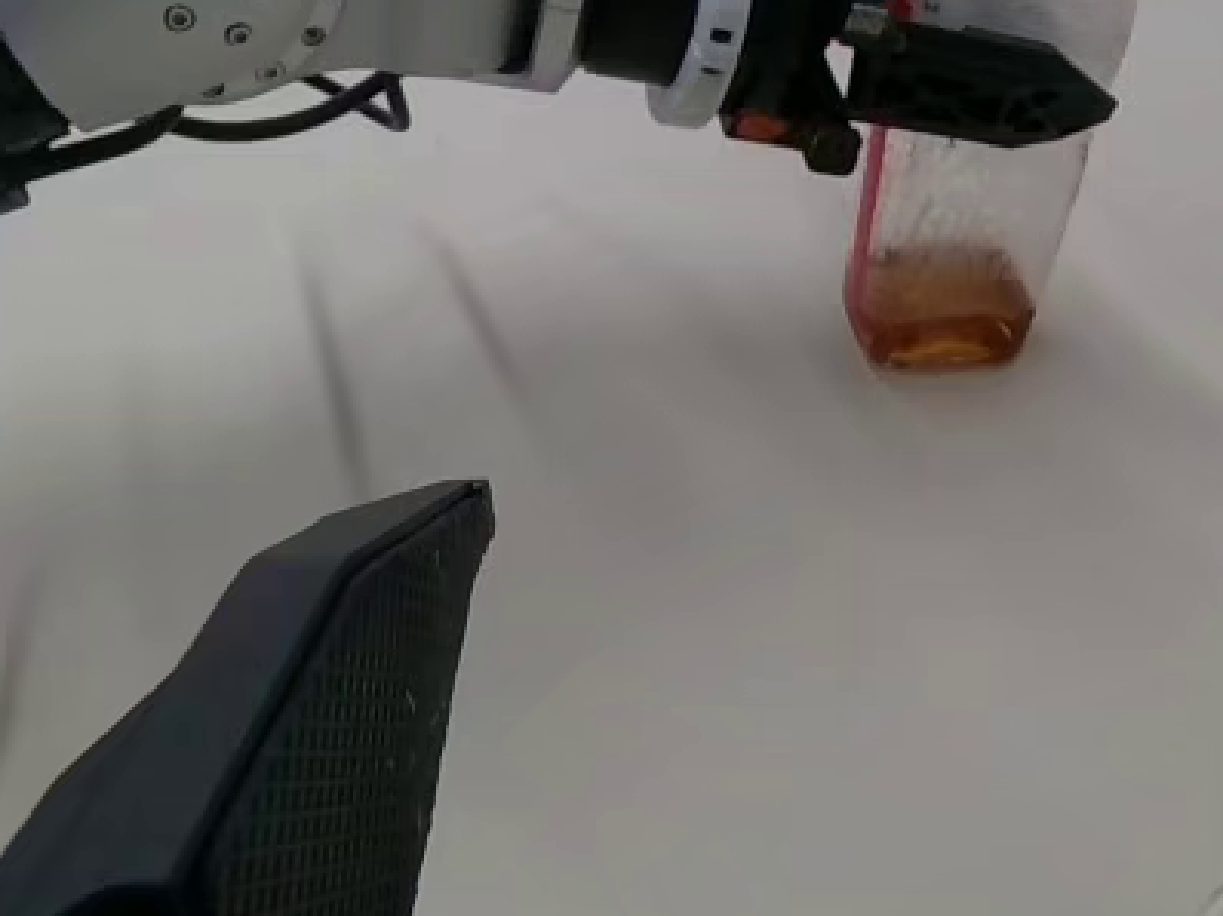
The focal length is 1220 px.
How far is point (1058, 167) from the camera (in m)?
0.35
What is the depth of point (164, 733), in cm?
6.2
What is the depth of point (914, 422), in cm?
36.1
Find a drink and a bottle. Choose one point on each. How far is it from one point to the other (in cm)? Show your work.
Drink: pixel (938, 308), depth ≈ 37.6 cm
Bottle: pixel (960, 232), depth ≈ 35.9 cm
Gap in the image plane ≈ 2.2 cm
Depth gap = 37.6 - 35.9 = 1.7 cm
Straight-line distance = sqrt(gap in the image plane^2 + depth gap^2) = sqrt(2.2^2 + 1.7^2) = 2.8 cm
